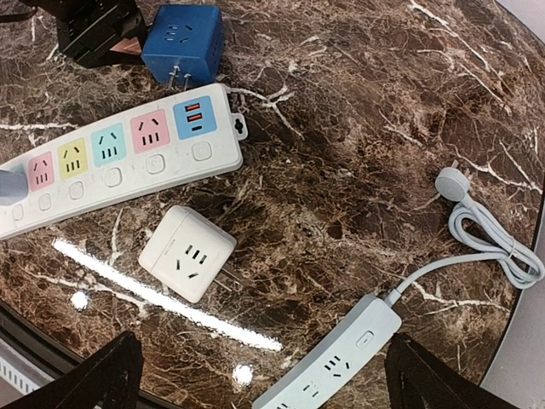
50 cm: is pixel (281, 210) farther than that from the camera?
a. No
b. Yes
a. No
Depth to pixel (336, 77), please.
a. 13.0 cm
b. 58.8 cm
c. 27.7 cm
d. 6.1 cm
c. 27.7 cm
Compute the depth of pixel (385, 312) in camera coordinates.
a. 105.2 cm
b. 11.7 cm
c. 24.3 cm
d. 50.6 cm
c. 24.3 cm
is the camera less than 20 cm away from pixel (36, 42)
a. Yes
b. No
b. No
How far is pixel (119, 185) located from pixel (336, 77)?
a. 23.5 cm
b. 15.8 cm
a. 23.5 cm
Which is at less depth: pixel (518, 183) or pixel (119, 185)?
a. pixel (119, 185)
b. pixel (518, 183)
a. pixel (119, 185)
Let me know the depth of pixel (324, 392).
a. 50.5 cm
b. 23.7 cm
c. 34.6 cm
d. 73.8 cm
b. 23.7 cm
